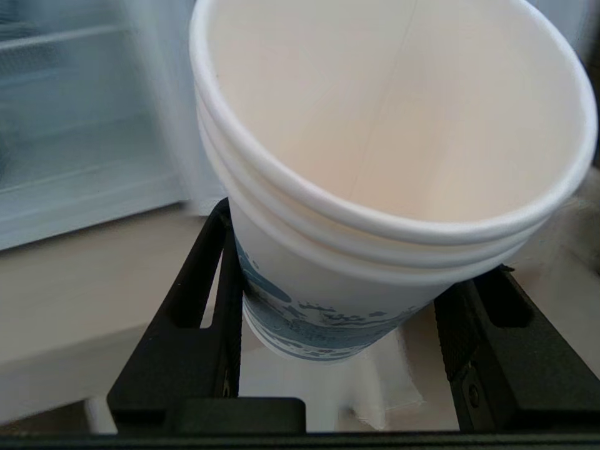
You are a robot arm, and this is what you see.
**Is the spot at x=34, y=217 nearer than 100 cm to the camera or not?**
Yes.

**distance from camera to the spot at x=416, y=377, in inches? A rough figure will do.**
Roughly 33 in.

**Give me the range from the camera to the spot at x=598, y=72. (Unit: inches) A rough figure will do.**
About 55 in from the camera.

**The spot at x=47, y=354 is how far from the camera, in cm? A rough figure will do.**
About 37 cm.

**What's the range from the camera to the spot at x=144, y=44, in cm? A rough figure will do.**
35 cm.

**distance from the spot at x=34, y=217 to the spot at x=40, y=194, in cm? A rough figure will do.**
~3 cm

